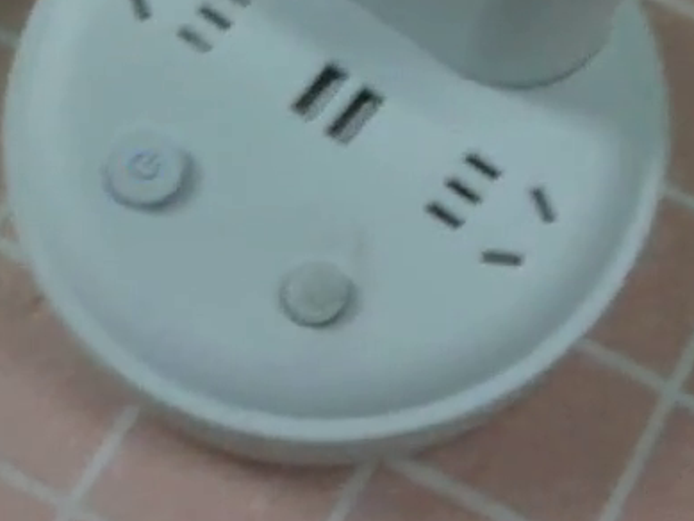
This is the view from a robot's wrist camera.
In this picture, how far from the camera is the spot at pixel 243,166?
Roughly 12.7 inches
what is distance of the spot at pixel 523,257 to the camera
Roughly 12.6 inches
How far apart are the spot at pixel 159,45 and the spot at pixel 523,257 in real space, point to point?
Roughly 3.4 inches
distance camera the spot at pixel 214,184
Roughly 12.6 inches
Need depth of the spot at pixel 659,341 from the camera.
Roughly 13.7 inches
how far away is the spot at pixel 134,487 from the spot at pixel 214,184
Roughly 2.6 inches
